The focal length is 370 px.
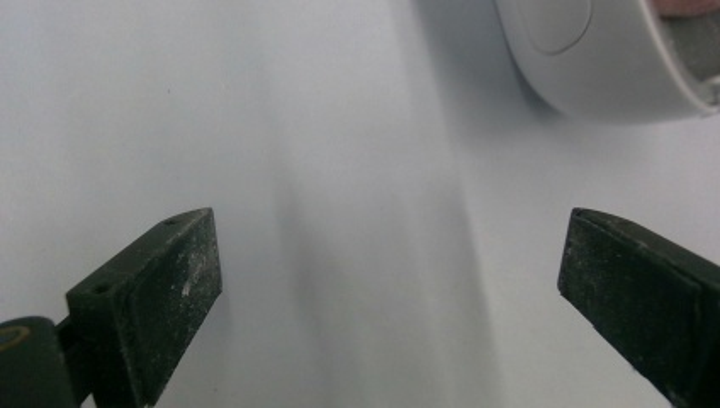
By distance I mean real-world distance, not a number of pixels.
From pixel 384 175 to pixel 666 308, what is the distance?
3.39 inches

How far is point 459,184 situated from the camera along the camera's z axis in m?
0.14

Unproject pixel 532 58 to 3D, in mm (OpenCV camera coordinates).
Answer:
(55, -46, 116)

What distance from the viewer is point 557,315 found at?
5.40 inches

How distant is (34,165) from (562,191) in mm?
185

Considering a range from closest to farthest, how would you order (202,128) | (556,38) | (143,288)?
(143,288)
(556,38)
(202,128)

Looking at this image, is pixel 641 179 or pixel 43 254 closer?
pixel 43 254

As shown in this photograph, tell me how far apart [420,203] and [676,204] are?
10.4cm

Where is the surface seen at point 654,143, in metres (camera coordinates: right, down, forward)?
(0.117, -0.024, 0.145)

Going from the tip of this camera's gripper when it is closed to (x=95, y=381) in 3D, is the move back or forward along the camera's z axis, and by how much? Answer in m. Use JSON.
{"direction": "back", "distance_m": 0.053}

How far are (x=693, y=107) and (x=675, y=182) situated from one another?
0.07 m

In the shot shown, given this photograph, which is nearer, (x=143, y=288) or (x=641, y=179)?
(x=143, y=288)

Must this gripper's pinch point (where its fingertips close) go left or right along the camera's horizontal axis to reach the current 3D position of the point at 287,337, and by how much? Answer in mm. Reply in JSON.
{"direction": "left", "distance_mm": 33}

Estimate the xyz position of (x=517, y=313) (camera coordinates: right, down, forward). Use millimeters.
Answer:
(58, 41, 136)

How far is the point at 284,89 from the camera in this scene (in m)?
0.13

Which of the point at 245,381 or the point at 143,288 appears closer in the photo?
the point at 143,288

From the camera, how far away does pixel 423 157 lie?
0.13m

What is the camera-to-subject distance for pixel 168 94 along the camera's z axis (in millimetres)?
125

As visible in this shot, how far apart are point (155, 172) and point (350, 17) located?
0.287 feet

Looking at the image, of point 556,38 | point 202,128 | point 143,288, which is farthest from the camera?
point 202,128

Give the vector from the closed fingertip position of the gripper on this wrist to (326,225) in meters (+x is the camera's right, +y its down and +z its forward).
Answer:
(-0.020, 0.001, 0.017)

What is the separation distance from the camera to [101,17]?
124 millimetres

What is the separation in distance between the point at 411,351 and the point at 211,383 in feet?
0.23

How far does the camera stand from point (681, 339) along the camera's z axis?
63 mm

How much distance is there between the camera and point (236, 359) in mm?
124

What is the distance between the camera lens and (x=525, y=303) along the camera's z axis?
0.446 ft

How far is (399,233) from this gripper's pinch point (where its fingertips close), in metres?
0.02
